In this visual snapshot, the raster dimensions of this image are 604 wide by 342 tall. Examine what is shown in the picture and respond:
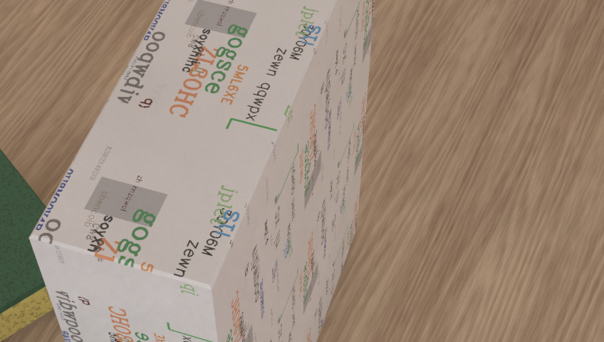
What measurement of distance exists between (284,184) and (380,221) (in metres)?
0.206

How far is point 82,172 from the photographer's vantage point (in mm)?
297

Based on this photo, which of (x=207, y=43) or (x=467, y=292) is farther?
(x=467, y=292)

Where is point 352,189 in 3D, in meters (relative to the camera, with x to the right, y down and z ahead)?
(0.022, 0.008, 0.481)

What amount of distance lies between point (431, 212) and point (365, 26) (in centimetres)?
15.6

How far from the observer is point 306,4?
1.102 ft

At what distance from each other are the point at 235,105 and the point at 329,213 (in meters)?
0.130

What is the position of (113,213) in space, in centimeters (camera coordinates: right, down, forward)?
(-5.0, 1.1, 28.8)

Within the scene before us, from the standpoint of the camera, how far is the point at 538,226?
0.530m

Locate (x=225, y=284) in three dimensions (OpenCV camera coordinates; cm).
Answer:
(-2.0, 3.0, 28.8)

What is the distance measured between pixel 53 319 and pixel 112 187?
0.223 meters

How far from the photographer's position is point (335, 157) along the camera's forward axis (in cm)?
41.1

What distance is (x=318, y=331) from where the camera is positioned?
49.0cm

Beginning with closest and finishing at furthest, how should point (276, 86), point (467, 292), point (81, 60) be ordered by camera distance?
point (276, 86)
point (467, 292)
point (81, 60)

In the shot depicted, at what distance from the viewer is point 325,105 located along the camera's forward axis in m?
0.364

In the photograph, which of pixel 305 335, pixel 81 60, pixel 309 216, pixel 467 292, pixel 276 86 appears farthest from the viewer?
pixel 81 60

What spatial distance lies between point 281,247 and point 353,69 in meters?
0.083

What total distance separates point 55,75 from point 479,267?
24.8cm

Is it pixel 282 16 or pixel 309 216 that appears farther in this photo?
pixel 309 216

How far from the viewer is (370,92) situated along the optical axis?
0.582 meters

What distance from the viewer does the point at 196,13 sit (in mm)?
333

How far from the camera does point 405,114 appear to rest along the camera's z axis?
573 millimetres

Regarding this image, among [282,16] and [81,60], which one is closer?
[282,16]
